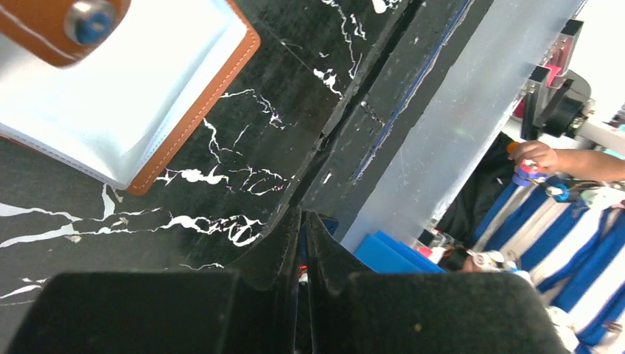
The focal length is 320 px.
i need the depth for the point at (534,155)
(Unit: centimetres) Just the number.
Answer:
75.7
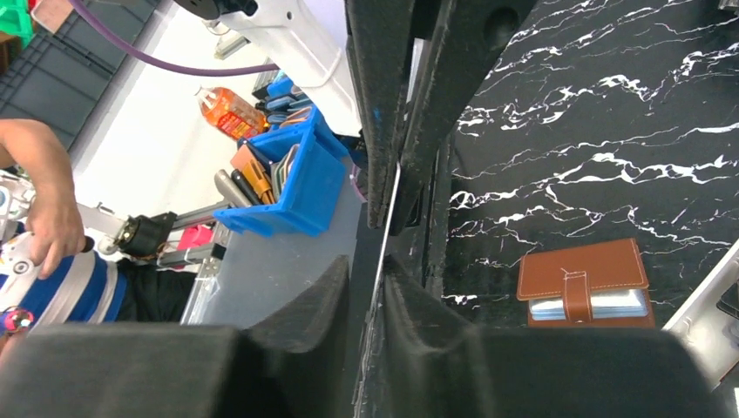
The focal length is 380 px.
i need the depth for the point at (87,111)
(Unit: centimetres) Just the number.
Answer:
191.5
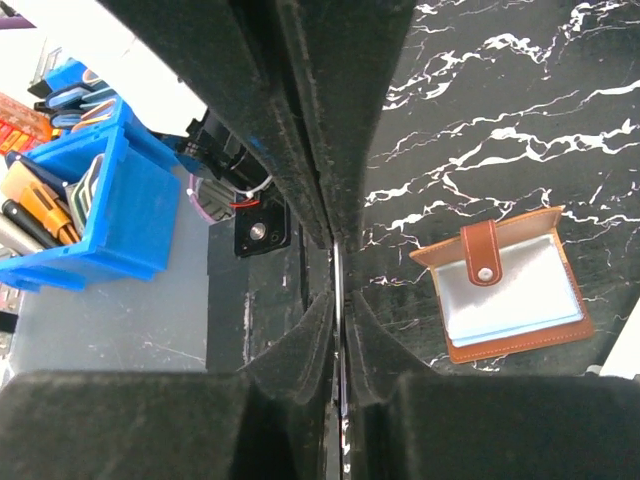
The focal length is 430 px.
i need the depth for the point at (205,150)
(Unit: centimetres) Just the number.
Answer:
39.8
